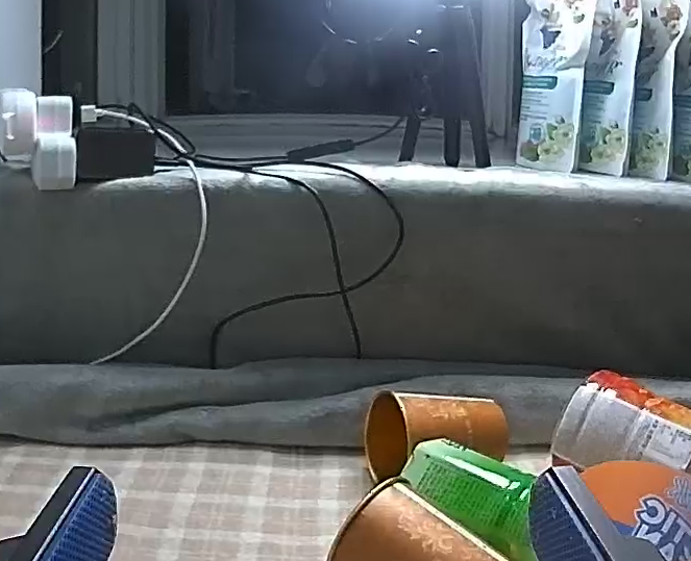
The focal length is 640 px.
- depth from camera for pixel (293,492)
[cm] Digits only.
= 40.9
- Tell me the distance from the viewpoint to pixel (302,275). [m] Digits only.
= 0.479
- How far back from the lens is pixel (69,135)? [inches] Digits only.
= 17.5
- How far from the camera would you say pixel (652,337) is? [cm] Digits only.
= 50.6
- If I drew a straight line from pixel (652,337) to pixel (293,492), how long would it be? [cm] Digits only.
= 32.7
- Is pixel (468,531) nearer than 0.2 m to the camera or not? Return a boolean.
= false
